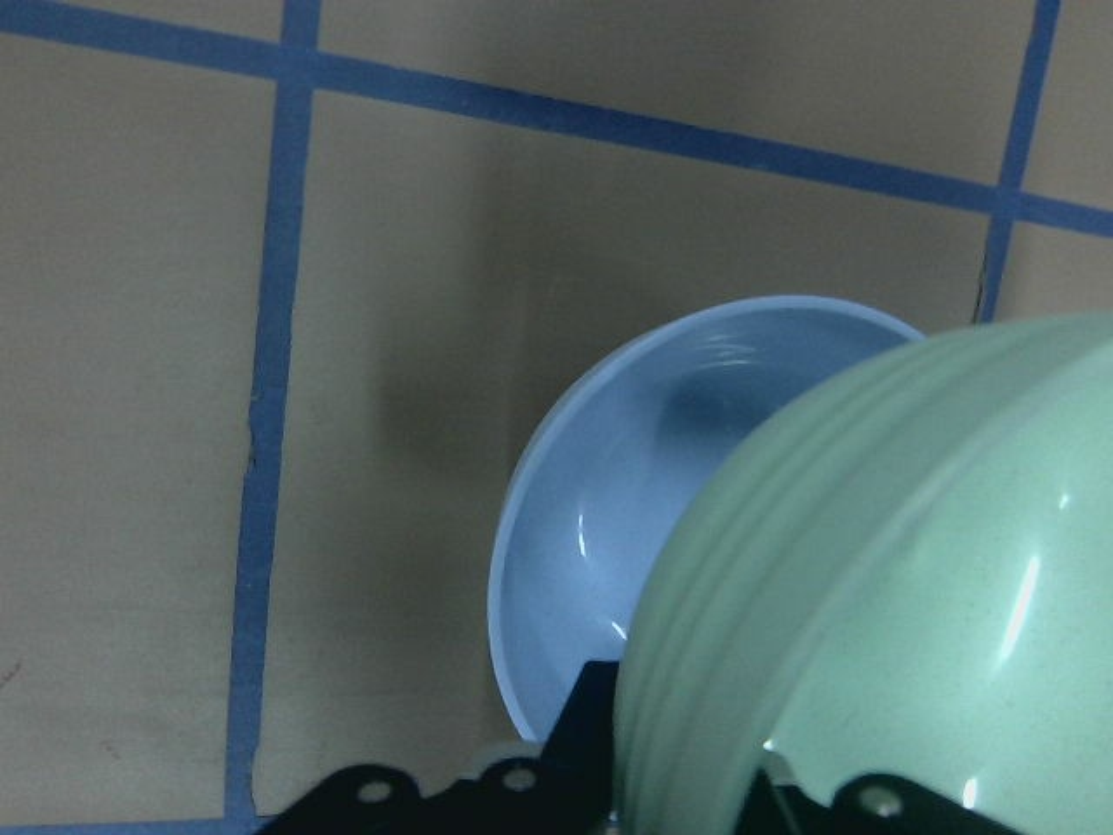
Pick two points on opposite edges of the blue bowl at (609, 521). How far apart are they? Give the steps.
Physical span ≈ 11.2 cm
Edge pixels: (489, 635), (809, 296)
Span in pixels = sqrt((809 - 489)^2 + (635 - 296)^2) = 466 px
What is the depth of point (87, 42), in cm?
21.1
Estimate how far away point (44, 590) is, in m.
0.236
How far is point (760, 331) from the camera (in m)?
0.217
